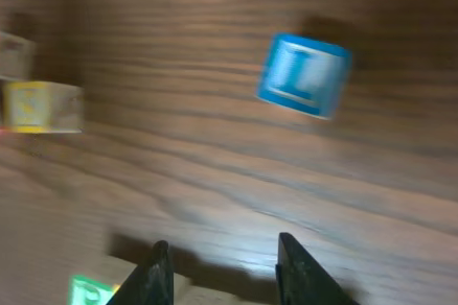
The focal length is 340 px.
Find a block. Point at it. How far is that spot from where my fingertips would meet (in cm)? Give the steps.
Where the fingertips would meet: pixel (214, 268), depth ≈ 9.5 cm
Block: pixel (307, 66), depth ≈ 14.2 cm
Ahead = object depth − fingertip depth = 14.2 − 9.5 = 4.7 cm
Right of the fingertips ≈ 3.9 cm
Down from the fingertips ≈ -6.7 cm
Straight-line distance = √(ahead² + right² + down²) = √(4.7² + 3.9² + (-6.7)²) = 9.1 cm
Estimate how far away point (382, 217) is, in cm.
16.2
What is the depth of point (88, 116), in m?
0.221
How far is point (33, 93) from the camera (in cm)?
19.7
